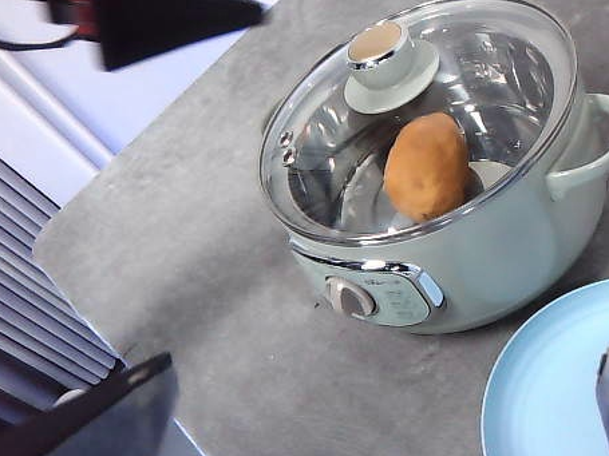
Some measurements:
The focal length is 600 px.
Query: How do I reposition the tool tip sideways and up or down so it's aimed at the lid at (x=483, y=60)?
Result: Right by 7.5 centimeters, up by 4.2 centimeters.
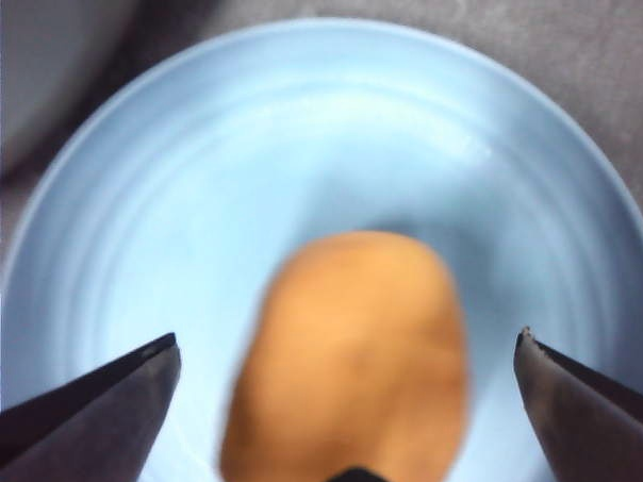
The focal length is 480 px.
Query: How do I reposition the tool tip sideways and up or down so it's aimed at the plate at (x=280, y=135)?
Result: Left by 2.4 centimeters, up by 5.1 centimeters.
